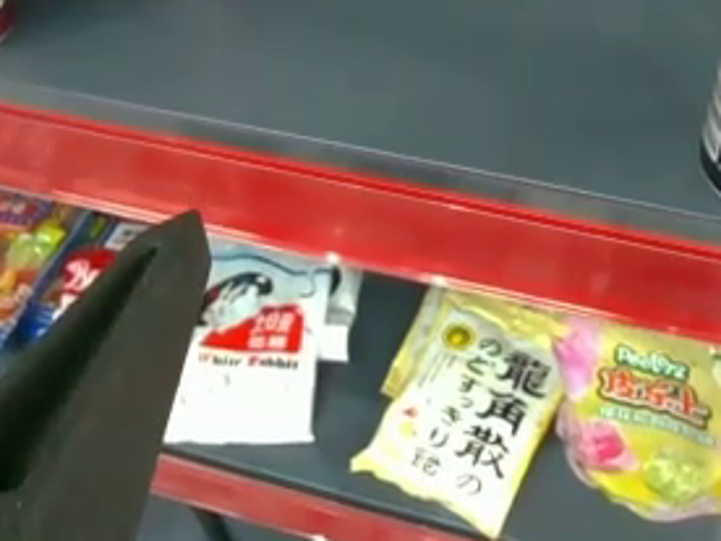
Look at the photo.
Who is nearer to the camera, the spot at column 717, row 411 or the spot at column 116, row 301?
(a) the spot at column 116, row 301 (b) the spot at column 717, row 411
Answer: a
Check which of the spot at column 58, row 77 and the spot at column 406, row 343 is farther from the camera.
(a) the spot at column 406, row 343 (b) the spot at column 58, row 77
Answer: a
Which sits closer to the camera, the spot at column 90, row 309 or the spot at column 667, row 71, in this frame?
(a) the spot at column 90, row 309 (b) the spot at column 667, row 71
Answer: a
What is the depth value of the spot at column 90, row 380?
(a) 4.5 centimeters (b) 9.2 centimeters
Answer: b
